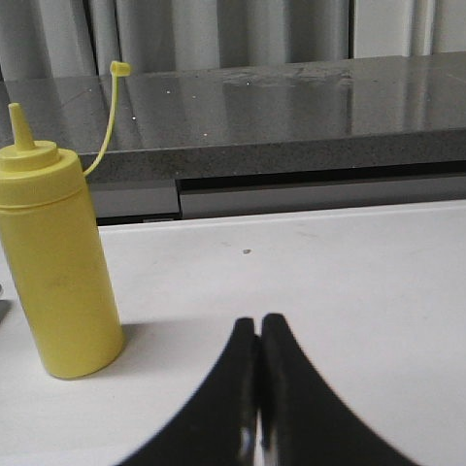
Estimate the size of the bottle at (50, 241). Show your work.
Physical size ≈ 20.2 cm
Endpoints: (10, 104), (90, 373)
Apparent size = √((90 - 10)² + (373 - 104)²) = 281 px
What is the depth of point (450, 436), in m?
0.30
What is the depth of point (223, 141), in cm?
57.6
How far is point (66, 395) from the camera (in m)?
0.35
